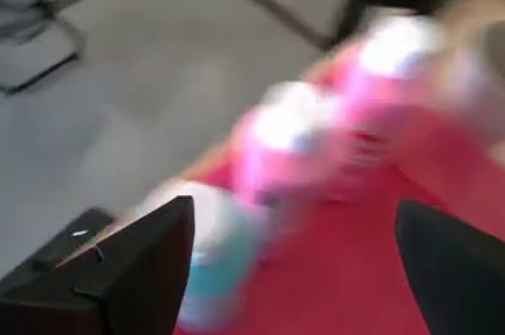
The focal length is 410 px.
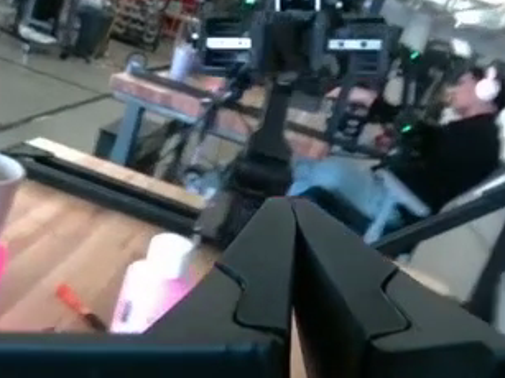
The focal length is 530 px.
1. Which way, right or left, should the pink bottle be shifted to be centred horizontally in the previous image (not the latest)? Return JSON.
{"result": "left"}
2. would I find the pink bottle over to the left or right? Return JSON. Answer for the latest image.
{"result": "left"}
